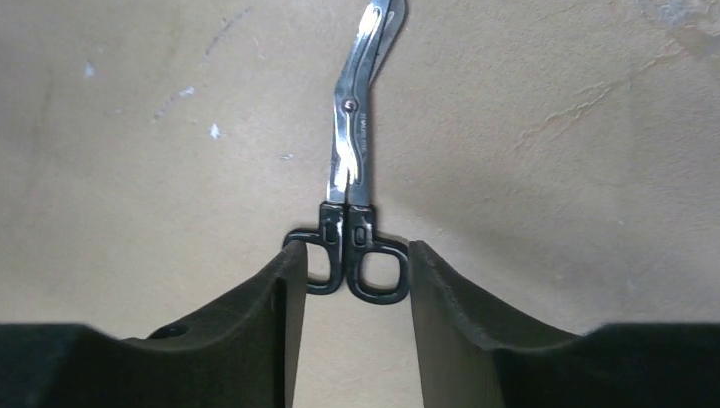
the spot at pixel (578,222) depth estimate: 17.2 centimeters
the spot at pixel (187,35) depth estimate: 19.0 centimeters
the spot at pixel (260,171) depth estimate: 20.2 centimeters
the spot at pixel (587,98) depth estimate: 15.8 centimeters
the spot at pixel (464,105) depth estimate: 17.0 centimeters
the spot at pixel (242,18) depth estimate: 18.2 centimeters
